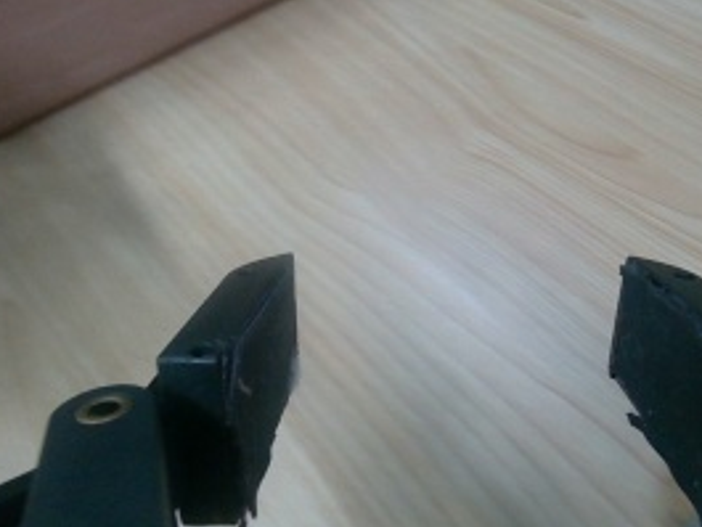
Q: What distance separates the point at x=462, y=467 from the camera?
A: 16.6 centimeters
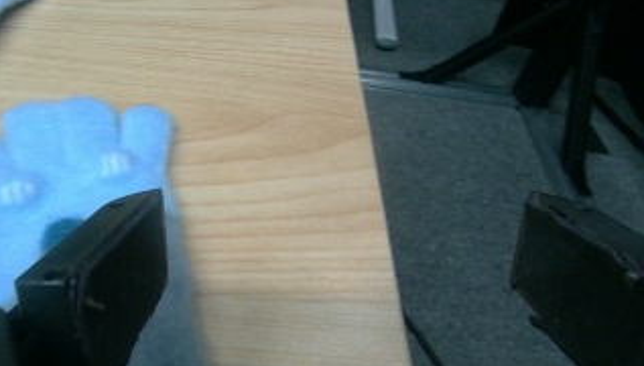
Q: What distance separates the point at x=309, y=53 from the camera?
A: 21.8 centimeters
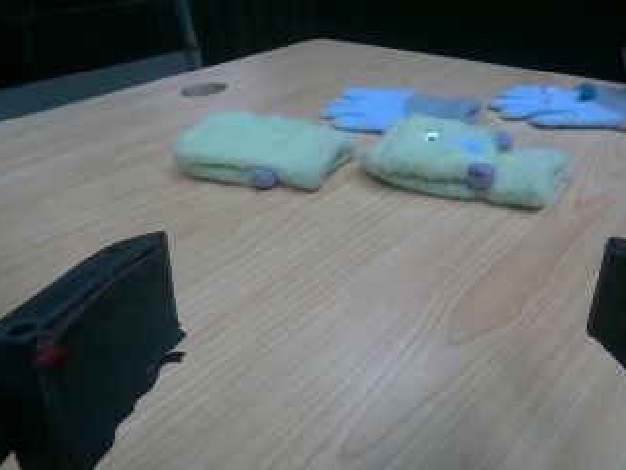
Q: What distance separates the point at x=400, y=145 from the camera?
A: 25.1 centimeters
